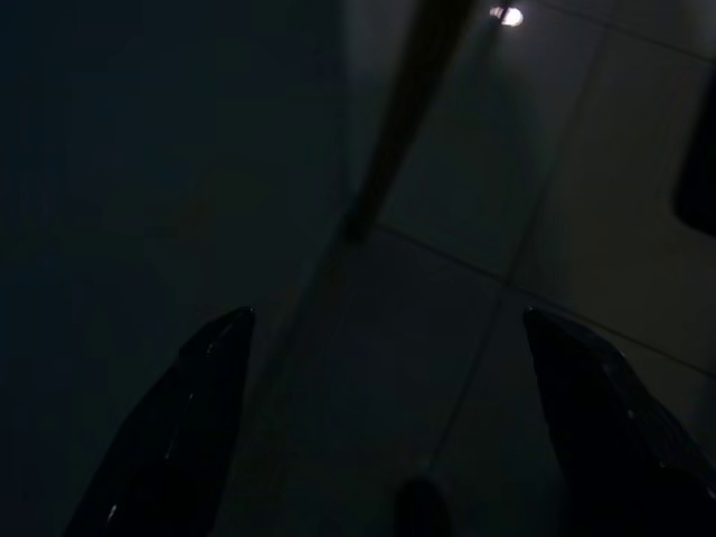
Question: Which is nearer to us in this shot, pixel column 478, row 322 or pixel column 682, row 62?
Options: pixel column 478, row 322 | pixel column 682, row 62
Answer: pixel column 478, row 322

